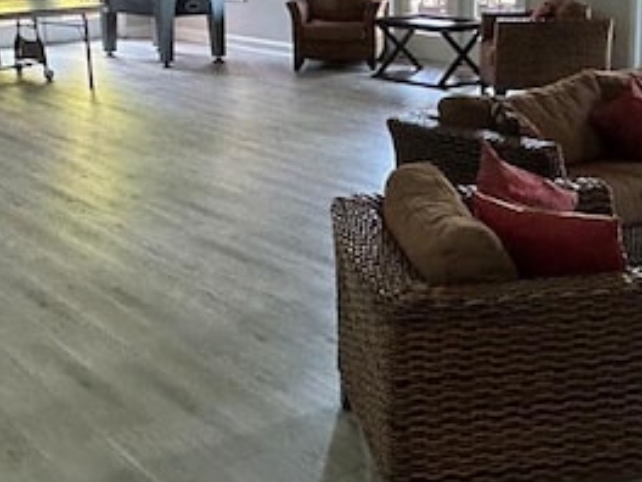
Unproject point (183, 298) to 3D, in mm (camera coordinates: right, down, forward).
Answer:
(-492, 201, 3828)

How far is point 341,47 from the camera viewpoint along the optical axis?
8.66 m

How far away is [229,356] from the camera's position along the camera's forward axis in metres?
3.33

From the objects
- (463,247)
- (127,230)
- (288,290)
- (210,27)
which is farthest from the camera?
(210,27)

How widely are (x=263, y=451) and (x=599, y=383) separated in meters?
0.92

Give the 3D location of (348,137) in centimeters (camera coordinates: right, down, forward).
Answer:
(17, -63, 632)

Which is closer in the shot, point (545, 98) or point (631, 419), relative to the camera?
point (631, 419)

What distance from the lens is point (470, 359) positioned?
2.20 metres

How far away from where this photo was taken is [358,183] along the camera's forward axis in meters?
5.27

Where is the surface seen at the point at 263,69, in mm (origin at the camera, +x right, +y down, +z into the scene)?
(-488, -1477, 8951)

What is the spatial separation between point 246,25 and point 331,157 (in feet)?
15.8

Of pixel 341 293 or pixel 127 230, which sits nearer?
pixel 341 293

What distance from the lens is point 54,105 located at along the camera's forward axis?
298 inches

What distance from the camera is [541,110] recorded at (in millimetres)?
3869

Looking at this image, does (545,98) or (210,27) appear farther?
(210,27)

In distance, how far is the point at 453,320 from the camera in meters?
2.16

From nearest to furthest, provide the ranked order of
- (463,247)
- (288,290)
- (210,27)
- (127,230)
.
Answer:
(463,247)
(288,290)
(127,230)
(210,27)

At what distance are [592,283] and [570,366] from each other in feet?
0.60

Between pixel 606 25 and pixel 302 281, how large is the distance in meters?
3.73

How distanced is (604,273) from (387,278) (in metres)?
0.46

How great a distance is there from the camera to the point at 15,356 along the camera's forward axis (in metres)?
3.40

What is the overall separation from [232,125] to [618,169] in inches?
137

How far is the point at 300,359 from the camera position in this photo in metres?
3.29
